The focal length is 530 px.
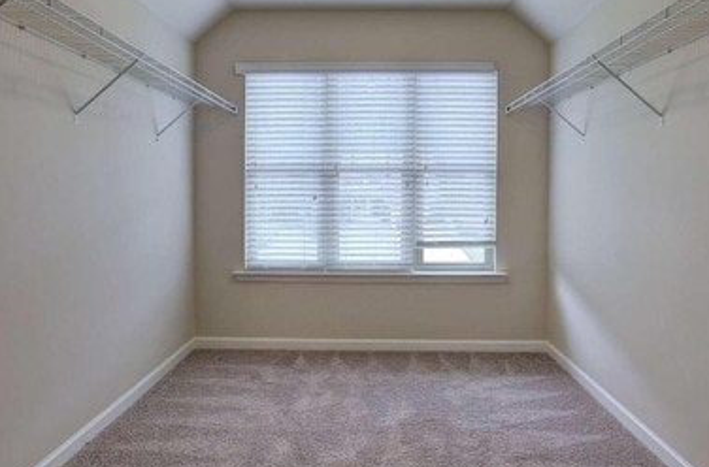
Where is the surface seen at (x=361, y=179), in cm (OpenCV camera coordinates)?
(5, -40, 388)

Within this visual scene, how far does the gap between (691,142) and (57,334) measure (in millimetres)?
2703

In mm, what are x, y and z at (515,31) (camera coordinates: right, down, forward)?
(1155, -1457, 3705)

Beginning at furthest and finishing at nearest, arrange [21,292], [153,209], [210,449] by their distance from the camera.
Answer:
[153,209] > [210,449] > [21,292]

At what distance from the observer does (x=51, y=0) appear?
1.74 meters

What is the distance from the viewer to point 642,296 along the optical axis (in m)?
2.52

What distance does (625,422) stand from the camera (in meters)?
2.69

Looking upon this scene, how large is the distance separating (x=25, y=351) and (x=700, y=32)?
2.85m

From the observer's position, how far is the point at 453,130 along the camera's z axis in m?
3.83

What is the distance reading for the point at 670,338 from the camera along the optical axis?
229 centimetres

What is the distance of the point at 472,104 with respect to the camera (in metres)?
3.80

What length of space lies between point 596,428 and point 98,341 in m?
2.46

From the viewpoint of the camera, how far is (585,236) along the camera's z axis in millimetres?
3199

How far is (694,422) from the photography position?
213 cm

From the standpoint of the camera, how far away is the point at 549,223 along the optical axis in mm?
3783

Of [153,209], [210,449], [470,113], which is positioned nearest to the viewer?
[210,449]

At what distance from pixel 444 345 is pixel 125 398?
2.12 metres

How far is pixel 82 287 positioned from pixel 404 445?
1.63 metres

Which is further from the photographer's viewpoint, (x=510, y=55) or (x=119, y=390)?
(x=510, y=55)

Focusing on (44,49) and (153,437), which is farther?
(153,437)

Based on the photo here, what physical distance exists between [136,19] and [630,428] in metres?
3.28

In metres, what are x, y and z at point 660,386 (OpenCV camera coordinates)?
(1.34, 0.66, 2.37)
